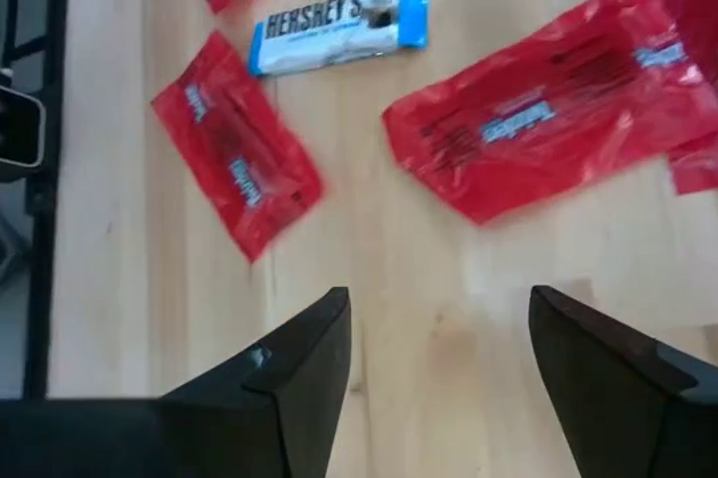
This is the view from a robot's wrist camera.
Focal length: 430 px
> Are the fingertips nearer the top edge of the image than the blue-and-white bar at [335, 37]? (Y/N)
N
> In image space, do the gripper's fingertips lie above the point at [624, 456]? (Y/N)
Y
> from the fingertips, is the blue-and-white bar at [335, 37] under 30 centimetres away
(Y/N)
Y
